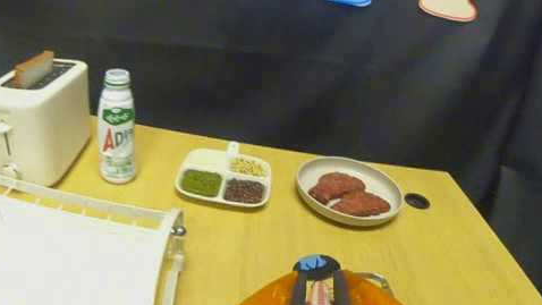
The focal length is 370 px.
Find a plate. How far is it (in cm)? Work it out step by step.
Location: (329, 163)
Edges: (298, 175), (401, 209)
Size in pixels = √((401 - 298)² + (209 - 175)²) = 108 px
Actual size ≈ 19.4 cm
Depth = focal length × actual size / size in pixels = 370 × 19.4 / 108 = 66.5 cm
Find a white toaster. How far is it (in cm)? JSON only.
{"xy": [36, 118], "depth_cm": 38.7}
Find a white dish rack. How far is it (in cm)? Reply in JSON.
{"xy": [26, 260], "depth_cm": 30.8}
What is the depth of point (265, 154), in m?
0.728
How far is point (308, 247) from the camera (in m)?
0.498
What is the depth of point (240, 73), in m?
0.853
